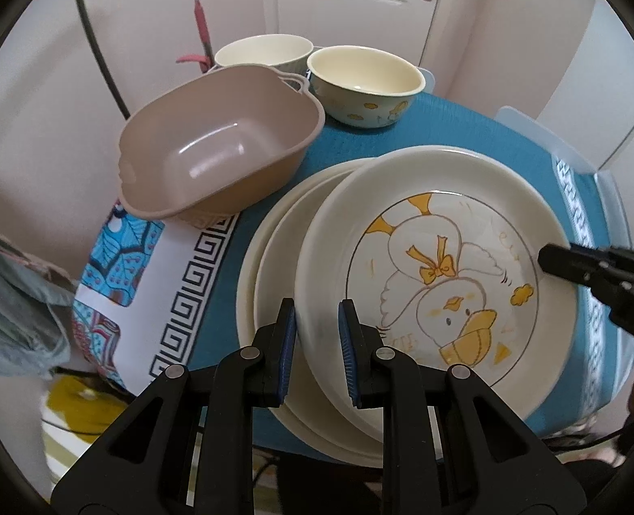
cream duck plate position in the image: [436, 279]
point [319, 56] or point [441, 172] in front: Point [441, 172]
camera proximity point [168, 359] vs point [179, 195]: Point [168, 359]
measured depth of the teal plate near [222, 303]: No teal plate in view
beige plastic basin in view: Y
